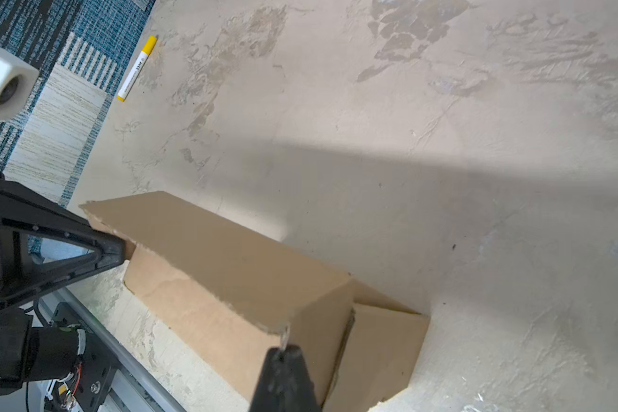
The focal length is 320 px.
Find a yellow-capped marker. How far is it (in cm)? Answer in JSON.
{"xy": [150, 42], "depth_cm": 64.5}
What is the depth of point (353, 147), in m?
0.322
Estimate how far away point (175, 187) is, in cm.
46.7
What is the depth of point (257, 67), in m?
0.446
